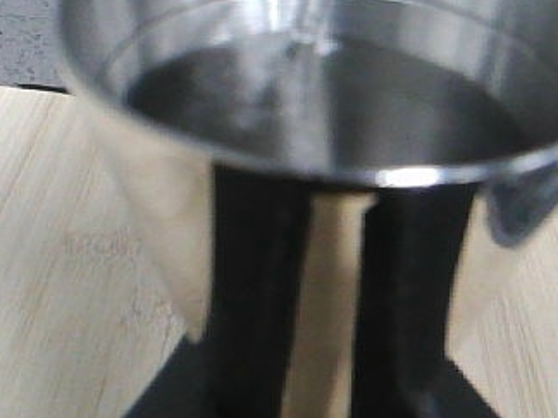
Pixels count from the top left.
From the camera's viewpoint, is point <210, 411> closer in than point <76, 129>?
Yes.
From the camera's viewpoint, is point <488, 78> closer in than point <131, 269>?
Yes.
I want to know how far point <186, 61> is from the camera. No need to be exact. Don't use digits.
Nine centimetres.
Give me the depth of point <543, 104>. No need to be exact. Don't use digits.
Nine centimetres.
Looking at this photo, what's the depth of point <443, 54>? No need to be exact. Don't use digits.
Ten centimetres.
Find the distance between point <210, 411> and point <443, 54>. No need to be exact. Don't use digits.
Five centimetres.
